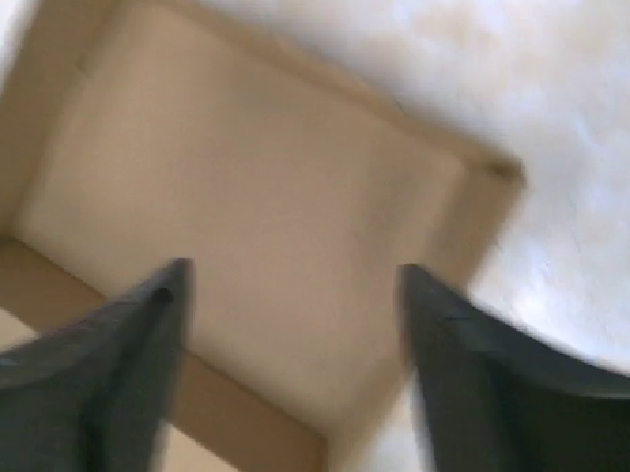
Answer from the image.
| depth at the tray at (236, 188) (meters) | 0.313 |
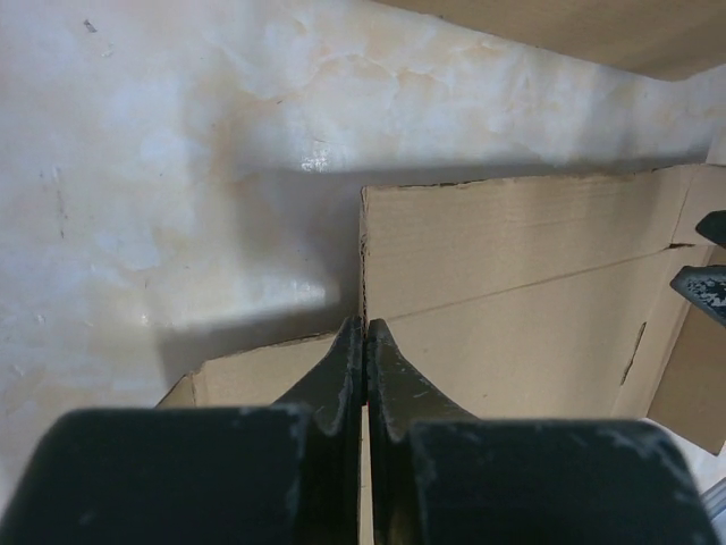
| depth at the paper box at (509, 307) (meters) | 0.234 |
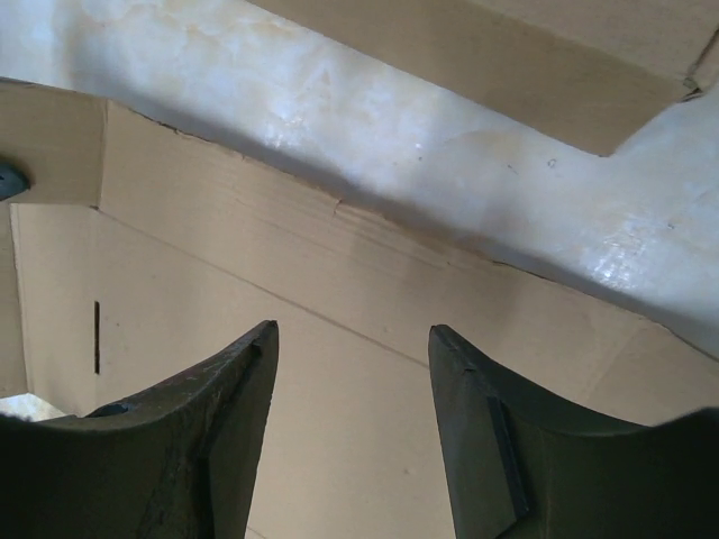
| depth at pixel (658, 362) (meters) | 0.163 |
